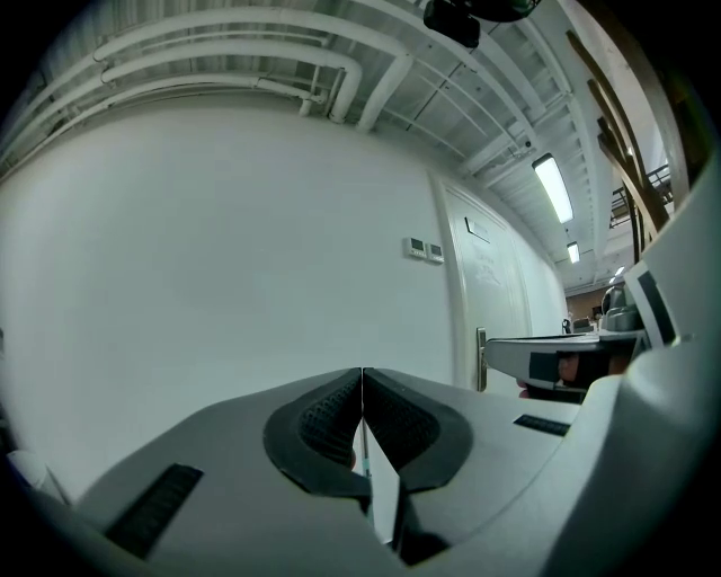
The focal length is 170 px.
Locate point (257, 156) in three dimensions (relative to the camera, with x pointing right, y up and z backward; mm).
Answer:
(-425, 535, -529)

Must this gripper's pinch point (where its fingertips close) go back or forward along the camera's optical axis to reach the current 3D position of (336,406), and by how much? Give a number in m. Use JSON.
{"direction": "back", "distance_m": 0.034}

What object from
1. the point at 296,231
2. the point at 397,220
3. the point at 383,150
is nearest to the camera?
the point at 296,231

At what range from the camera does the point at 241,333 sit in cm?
40.0

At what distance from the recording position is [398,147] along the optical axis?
93.1cm

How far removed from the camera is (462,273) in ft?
2.692

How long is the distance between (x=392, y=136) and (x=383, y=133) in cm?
7.5

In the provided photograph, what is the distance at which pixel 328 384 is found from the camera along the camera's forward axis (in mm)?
82

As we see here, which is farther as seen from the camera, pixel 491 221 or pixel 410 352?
pixel 491 221

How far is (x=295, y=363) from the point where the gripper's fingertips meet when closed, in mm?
411

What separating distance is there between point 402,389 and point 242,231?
593mm

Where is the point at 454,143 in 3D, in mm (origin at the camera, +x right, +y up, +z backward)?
(843, 1305, -1161)

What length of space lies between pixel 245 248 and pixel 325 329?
0.348 metres

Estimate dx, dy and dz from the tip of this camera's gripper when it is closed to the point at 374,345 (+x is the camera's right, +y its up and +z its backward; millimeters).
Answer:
(34, -139, -430)

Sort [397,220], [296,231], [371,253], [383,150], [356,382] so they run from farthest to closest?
1. [383,150]
2. [397,220]
3. [371,253]
4. [296,231]
5. [356,382]

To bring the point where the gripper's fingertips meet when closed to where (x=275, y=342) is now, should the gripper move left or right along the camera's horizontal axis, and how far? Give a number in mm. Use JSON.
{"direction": "left", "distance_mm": 246}

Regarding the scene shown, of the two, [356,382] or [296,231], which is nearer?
[356,382]

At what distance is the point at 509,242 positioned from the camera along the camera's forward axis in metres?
1.354

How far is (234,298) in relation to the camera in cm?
41.2

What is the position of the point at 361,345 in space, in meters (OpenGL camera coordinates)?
(-0.002, -0.185, -0.522)

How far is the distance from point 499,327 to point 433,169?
3.856ft

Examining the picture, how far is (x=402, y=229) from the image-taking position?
725 millimetres

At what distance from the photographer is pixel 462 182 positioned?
1.206 metres

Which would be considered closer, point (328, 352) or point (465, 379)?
point (328, 352)

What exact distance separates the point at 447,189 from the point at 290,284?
119.6 cm

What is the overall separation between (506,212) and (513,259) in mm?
821

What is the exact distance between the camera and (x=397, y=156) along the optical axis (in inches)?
34.83
